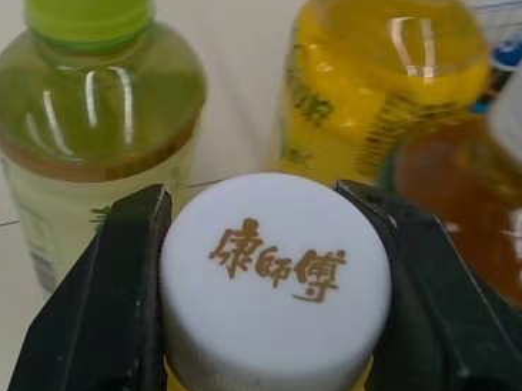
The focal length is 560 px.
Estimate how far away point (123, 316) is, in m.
0.06
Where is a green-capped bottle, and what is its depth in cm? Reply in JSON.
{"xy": [96, 92], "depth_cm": 13.7}
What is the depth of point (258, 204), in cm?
8.1
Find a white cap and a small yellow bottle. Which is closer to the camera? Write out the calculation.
White cap: pixel (277, 267), depth ≈ 7.3 cm
Small yellow bottle: pixel (388, 56), depth ≈ 16.0 cm
Comparison: 7.3 < 16.0
Closer: white cap
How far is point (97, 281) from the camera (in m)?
0.07
